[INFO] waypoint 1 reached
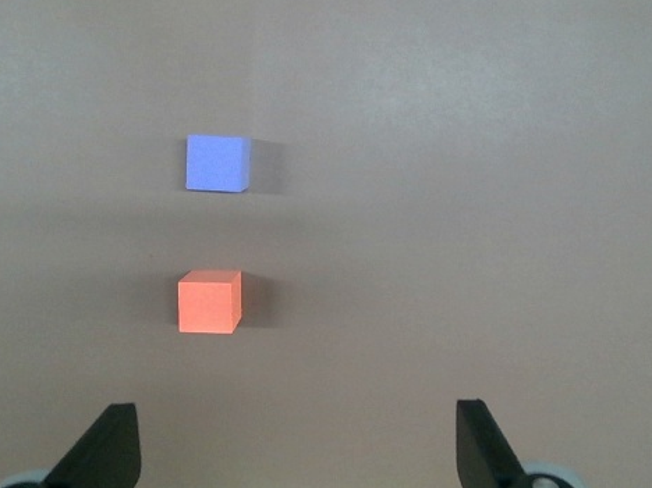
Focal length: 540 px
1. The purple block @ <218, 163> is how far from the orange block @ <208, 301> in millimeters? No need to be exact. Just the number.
161
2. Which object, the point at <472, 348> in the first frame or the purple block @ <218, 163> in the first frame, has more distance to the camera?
point at <472, 348> in the first frame
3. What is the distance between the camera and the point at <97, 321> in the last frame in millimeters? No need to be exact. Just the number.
702
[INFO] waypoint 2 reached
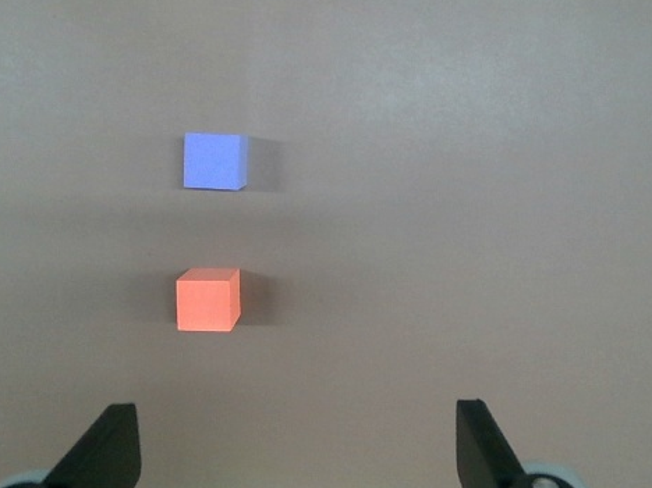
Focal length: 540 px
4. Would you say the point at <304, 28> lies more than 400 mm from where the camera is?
Yes
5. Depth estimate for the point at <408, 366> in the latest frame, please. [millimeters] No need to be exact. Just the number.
697
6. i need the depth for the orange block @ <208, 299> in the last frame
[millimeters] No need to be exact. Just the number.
628
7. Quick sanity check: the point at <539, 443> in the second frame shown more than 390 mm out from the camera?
Yes
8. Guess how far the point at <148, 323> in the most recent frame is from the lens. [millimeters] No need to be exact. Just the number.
700
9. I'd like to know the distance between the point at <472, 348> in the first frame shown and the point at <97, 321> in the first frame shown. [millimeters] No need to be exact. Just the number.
481
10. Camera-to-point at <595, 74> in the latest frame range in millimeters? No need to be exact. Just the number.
612
